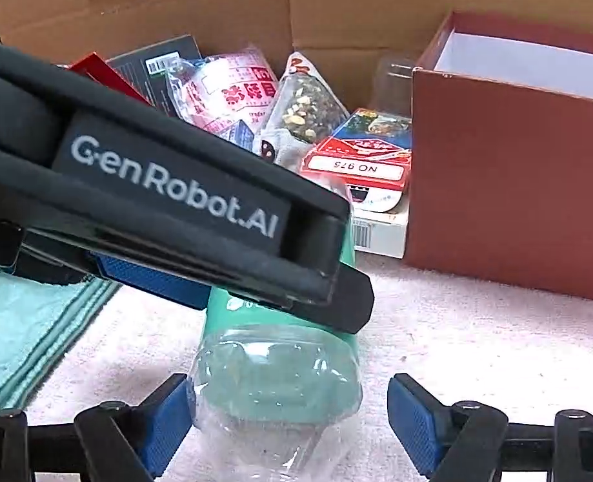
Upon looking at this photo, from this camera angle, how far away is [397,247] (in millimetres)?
238

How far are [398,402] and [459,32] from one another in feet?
0.881

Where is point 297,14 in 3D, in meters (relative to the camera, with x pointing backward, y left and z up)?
(-0.322, -0.001, 0.164)

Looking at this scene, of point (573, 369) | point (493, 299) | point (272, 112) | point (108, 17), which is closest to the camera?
point (573, 369)

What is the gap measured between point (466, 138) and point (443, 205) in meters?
0.038

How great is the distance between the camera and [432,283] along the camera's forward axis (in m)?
0.239

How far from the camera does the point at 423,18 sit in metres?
0.299

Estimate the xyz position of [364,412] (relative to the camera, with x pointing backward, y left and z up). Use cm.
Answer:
(-18.2, -2.8, -6.8)

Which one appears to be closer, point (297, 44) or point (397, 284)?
point (397, 284)

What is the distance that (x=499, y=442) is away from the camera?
7.7cm

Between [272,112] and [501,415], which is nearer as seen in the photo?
[501,415]

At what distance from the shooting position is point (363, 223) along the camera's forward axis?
0.754 ft

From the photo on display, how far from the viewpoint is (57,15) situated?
14.28 inches

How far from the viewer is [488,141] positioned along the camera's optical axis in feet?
0.599

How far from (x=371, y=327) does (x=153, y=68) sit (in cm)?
25.5

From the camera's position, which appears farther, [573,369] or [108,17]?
[108,17]

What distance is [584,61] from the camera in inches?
10.56

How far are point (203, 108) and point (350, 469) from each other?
24.7 centimetres

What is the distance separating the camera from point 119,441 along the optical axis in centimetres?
7.6

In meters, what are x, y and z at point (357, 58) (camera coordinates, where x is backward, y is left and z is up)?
(-0.328, -0.044, 0.132)

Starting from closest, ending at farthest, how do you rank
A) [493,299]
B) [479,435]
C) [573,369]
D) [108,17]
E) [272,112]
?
[479,435]
[573,369]
[493,299]
[272,112]
[108,17]

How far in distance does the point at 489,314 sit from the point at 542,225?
0.166ft
